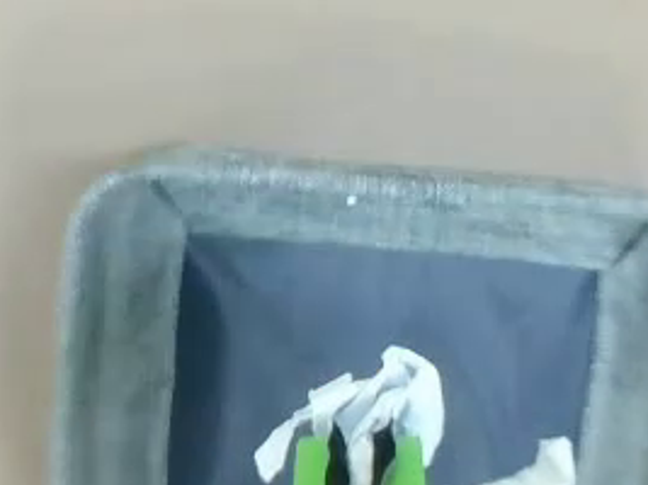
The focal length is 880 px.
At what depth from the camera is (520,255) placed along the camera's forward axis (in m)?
0.413

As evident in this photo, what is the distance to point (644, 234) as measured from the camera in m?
0.413

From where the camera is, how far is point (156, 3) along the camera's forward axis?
394mm

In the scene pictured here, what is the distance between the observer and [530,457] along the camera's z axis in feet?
1.394

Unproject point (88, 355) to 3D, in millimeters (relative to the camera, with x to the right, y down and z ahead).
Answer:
(-98, 47, 355)

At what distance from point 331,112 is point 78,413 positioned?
0.581 feet

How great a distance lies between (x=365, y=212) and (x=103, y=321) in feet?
0.416

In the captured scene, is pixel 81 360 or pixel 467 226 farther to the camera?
pixel 467 226

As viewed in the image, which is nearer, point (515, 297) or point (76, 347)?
point (76, 347)

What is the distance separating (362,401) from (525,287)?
27.6 cm

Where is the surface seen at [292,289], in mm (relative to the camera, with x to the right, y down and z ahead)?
(-14, 22, 404)

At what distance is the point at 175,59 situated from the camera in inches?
15.63

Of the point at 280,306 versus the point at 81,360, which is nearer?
the point at 81,360

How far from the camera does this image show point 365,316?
409 mm

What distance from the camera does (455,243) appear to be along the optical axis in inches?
16.08

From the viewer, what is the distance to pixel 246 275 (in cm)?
40.1

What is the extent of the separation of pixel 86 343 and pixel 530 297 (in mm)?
209

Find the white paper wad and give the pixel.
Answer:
(357, 406)
